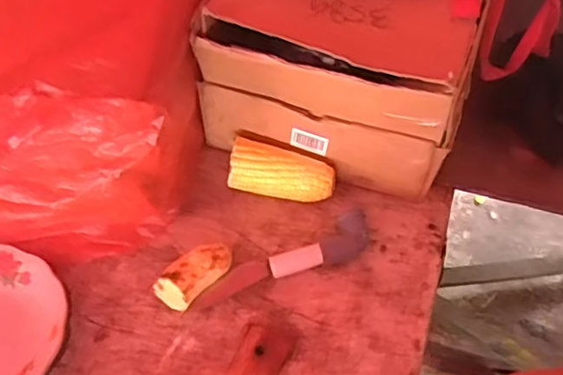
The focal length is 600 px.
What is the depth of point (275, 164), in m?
0.655
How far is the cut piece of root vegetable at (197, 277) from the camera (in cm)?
60.0
